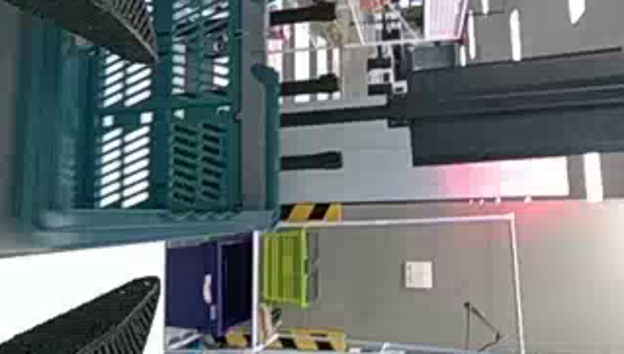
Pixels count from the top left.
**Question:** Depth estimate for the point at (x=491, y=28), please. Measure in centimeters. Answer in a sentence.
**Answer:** The distance between the lens and the point at (x=491, y=28) is 624.7 centimeters.

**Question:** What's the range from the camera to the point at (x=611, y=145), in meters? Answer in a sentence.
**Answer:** The camera sees the point at (x=611, y=145) at a depth of 1.314 meters.

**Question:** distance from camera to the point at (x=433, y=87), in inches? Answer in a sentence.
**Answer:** From where the picture was taken, the point at (x=433, y=87) is about 54.1 inches away.

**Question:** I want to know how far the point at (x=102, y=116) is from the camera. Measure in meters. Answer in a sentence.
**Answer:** The point at (x=102, y=116) appears at a camera distance of 0.522 meters.

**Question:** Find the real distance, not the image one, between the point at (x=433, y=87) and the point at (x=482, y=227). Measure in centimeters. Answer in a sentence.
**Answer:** The direct distance between the point at (x=433, y=87) and the point at (x=482, y=227) works out to 89.2 centimeters.

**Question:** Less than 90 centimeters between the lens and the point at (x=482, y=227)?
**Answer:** Nope.

